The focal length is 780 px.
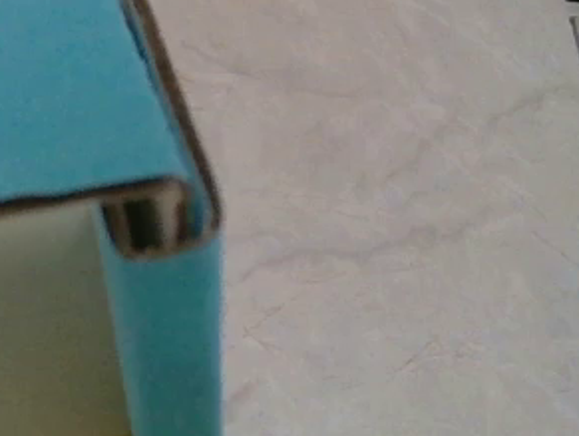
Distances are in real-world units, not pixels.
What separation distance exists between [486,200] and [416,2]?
0.377 ft

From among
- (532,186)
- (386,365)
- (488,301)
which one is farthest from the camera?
(532,186)

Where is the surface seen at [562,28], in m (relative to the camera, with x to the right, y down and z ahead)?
(0.160, -0.113, 0.488)

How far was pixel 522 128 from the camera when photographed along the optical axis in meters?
0.455

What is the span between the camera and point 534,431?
0.407 meters

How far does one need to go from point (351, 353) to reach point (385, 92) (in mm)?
138

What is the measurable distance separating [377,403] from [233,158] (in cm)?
13.1

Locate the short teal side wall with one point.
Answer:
[160, 391]

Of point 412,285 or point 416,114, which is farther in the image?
point 416,114

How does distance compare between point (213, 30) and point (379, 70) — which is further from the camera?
point (379, 70)

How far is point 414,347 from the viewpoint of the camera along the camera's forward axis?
1.271ft

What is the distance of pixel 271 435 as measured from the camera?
34.3cm

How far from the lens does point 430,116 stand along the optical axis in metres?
0.428

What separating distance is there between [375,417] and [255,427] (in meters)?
0.060

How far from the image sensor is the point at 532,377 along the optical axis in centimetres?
41.4

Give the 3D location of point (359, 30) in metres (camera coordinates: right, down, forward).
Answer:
(0.036, -0.099, 0.421)

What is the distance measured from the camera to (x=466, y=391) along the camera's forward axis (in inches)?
15.54

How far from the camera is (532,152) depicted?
453mm
